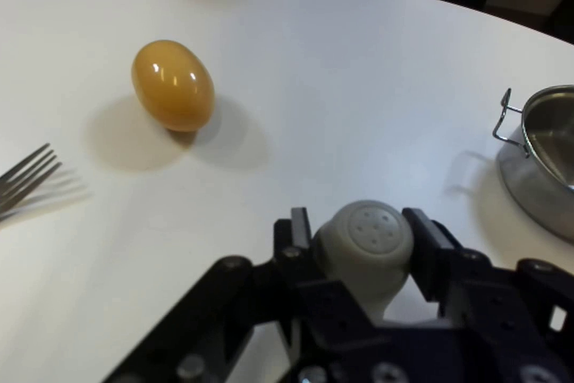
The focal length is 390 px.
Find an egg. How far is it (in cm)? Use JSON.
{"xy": [169, 75], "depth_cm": 21.4}
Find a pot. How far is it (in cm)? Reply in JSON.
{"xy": [559, 156], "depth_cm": 25.5}
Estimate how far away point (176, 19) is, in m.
0.308
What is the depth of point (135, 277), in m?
0.191
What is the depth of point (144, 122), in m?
0.246
